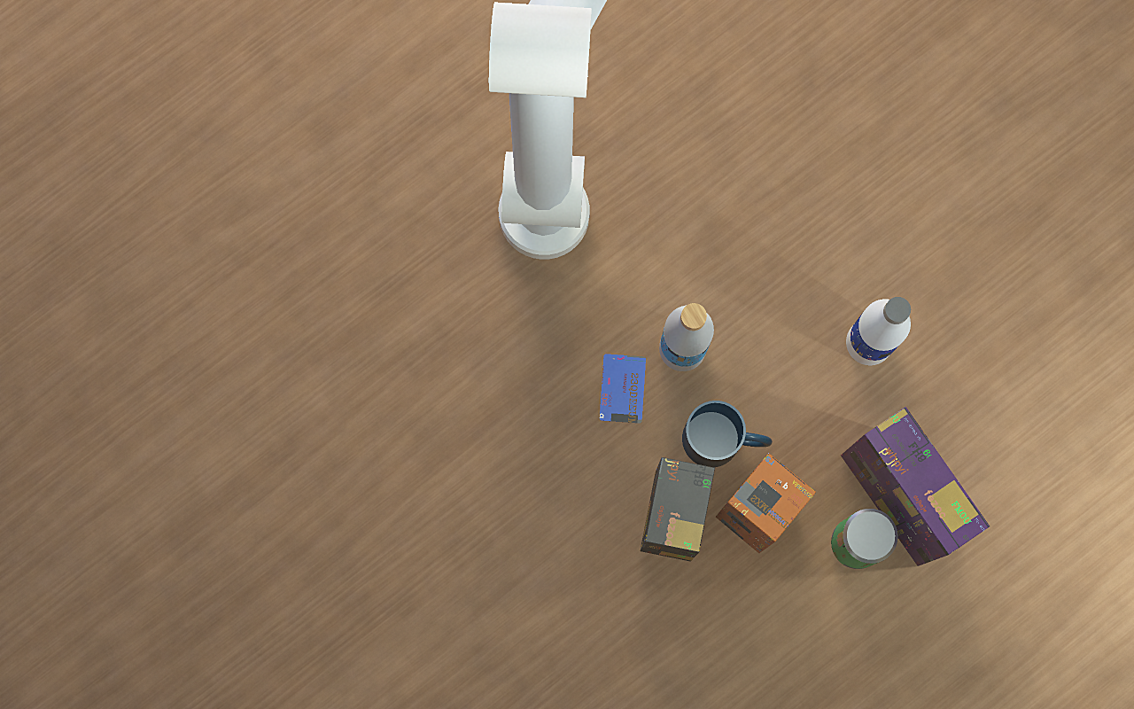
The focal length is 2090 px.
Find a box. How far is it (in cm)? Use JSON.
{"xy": [914, 488], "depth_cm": 243.5}
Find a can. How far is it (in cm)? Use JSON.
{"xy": [864, 539], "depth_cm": 251.6}
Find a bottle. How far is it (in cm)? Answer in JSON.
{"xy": [686, 337], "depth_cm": 250.2}
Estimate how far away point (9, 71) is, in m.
2.73
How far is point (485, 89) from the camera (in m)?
2.73
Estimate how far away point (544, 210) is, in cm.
253.2
